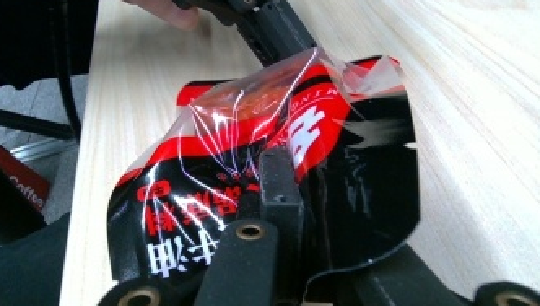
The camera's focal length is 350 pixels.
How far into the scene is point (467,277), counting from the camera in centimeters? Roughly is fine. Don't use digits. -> twelve centimetres
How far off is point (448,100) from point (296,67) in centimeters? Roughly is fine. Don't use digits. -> nine centimetres
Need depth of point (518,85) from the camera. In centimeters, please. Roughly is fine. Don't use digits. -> sixteen centimetres
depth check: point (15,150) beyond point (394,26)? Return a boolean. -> true
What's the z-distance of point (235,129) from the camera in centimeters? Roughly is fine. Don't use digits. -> eleven centimetres
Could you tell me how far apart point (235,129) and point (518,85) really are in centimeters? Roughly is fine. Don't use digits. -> thirteen centimetres
